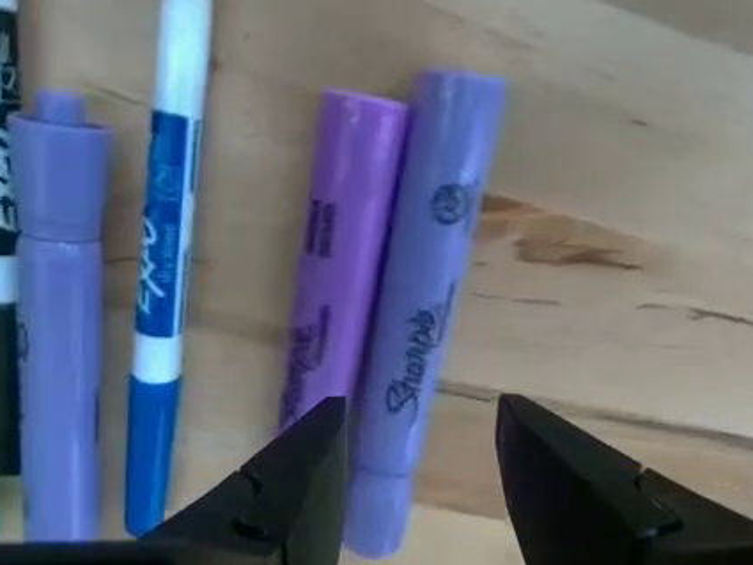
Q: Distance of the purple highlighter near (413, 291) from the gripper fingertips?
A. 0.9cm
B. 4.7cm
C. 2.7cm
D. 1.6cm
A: C
